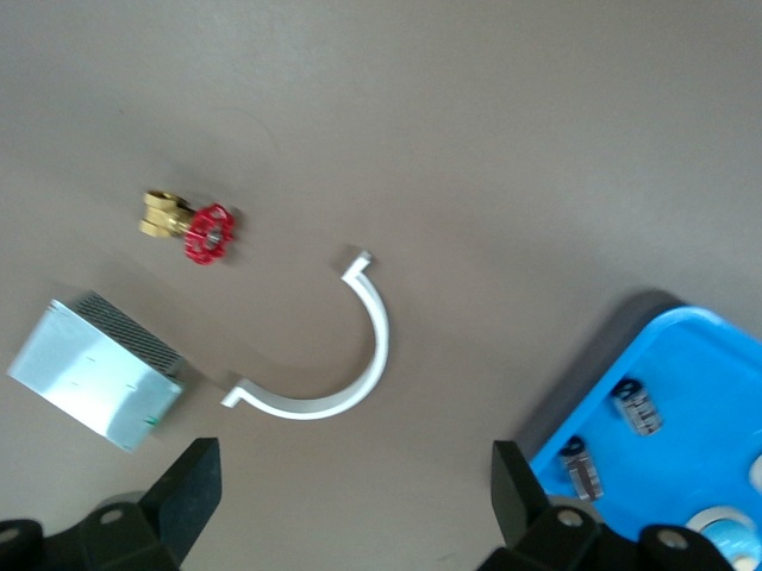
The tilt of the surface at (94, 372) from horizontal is 1°.
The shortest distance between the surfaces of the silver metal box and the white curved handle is 0.04 meters.
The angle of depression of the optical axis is 72°.
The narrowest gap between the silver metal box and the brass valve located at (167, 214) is 0.09 meters.
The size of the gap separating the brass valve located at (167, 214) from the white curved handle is 0.12 meters.
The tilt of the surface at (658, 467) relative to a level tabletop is 2°.
